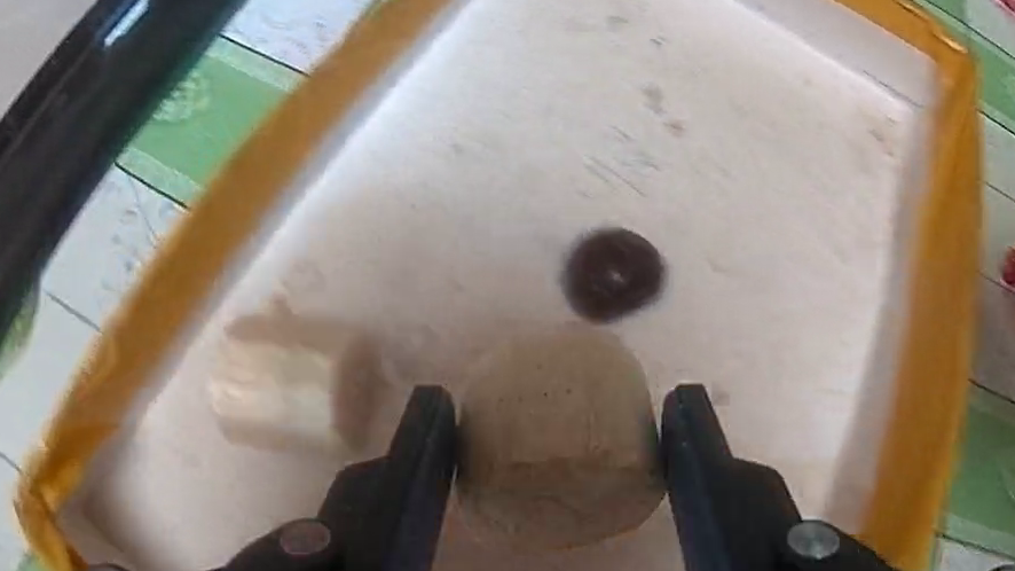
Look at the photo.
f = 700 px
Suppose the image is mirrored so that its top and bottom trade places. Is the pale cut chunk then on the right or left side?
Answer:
left
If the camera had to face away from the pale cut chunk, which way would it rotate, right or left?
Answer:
right
